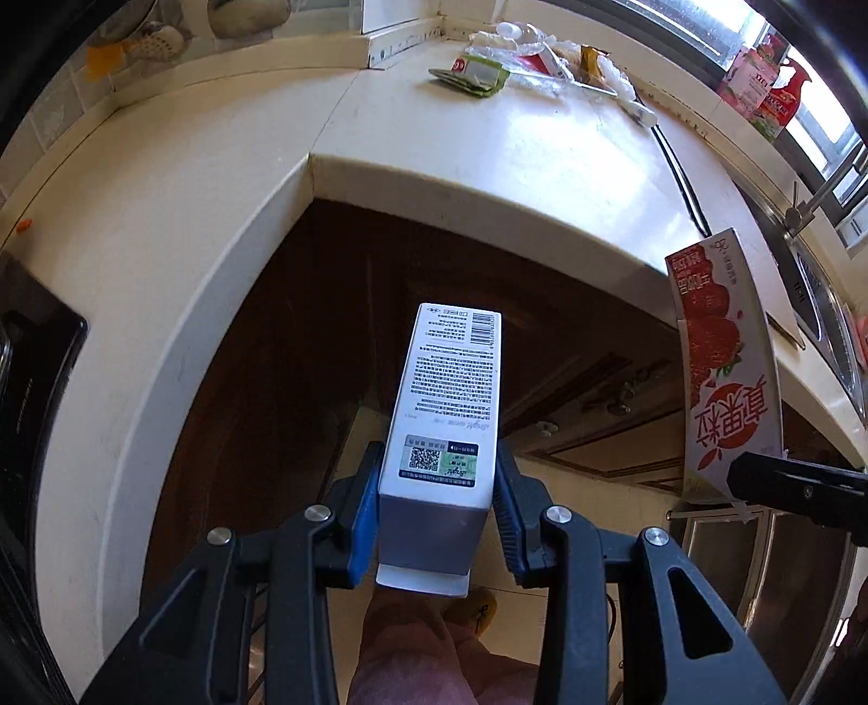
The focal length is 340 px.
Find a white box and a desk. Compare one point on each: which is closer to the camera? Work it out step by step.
White box: pixel (447, 411), depth ≈ 10.9 cm
Desk: pixel (487, 141), depth ≈ 19.8 cm
Comparison: 10.9 < 19.8
Closer to the camera: white box
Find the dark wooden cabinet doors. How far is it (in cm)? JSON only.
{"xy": [304, 336], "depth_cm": 33.4}
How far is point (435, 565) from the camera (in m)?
0.103
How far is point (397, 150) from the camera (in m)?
0.182
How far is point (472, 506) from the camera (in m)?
0.092
